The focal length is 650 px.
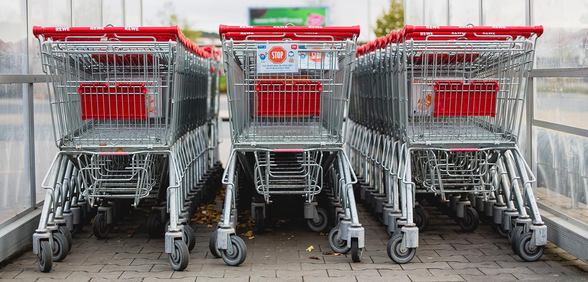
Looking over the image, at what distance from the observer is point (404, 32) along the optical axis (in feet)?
15.9

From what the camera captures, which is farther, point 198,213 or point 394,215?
point 198,213

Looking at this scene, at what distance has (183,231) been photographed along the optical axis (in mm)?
4849

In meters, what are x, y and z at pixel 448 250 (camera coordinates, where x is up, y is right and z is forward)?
(-0.90, 1.26, 5.28)

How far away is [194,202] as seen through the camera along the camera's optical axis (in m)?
6.41

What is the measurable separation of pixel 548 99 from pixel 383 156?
1559 mm

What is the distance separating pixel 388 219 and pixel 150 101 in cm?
219

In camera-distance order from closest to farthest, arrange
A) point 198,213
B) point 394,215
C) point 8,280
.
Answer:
point 8,280 < point 394,215 < point 198,213

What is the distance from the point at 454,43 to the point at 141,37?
7.84 feet

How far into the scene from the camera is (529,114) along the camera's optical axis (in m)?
5.79

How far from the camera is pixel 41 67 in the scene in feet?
19.3

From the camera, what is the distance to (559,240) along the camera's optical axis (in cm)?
499

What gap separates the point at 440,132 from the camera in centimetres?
512

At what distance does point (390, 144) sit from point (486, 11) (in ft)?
6.18

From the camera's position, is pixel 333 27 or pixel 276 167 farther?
pixel 276 167

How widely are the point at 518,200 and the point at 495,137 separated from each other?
1.72 feet

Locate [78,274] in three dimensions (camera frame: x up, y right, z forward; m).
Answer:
(-0.95, -1.53, 4.62)

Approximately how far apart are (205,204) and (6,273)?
299cm

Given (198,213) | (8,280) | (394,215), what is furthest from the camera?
(198,213)

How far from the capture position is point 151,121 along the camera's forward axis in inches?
217

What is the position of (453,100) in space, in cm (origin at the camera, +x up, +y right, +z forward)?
(32, 125, 505)

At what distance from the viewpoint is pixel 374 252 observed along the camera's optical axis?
5235 millimetres

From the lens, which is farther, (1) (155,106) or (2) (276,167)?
(2) (276,167)
